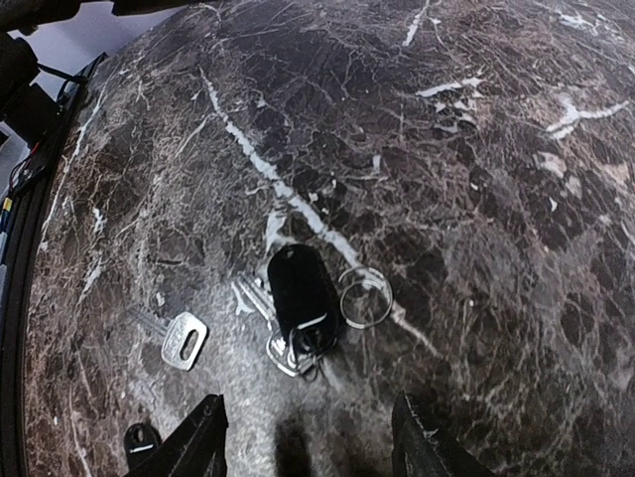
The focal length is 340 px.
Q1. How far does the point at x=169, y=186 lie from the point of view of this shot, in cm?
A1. 19.2 centimeters

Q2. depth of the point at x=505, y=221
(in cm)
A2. 11.9 centimeters

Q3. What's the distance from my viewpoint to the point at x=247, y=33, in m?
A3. 0.271 meters

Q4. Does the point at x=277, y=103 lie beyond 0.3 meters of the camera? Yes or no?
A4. no

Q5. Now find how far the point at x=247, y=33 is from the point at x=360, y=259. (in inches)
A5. 10.0 inches

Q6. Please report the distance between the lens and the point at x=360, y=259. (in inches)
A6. 5.2 inches

